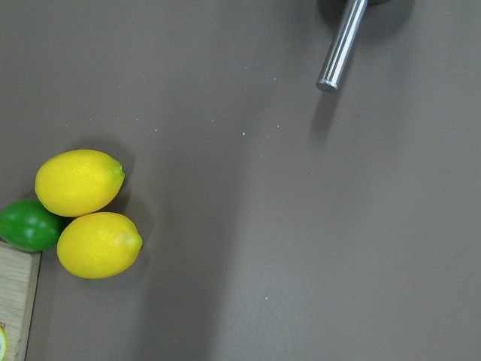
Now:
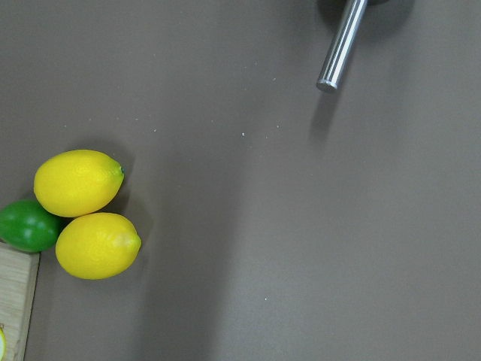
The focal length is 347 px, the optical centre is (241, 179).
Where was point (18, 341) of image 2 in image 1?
[19, 341]
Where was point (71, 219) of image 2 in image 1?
[73, 218]
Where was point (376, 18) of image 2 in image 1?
[377, 18]
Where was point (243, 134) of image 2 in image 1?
[243, 134]
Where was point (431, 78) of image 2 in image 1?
[430, 78]
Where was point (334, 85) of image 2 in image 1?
[334, 85]
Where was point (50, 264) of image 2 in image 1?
[52, 263]
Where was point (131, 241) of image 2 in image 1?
[133, 241]
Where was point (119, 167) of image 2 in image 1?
[120, 167]
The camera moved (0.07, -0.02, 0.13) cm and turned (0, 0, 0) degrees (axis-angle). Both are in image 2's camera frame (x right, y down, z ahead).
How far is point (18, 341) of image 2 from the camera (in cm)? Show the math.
In image 1: (19, 341)
Lens distortion: small
Without the rotation = (19, 341) rotated by (0, 0, 0) degrees = (19, 341)
Shift in x = 19 − 18 = 1 px, too small to triangulate
Estimated depth ≈ 38.9 cm
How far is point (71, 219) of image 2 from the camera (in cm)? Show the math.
In image 1: (73, 218)
Lens distortion: small
Without the rotation = (73, 218) rotated by (0, 0, 0) degrees = (73, 218)
Shift in x = 73 − 71 = 2 px, too small to triangulate
Estimated depth ≈ 38.2 cm
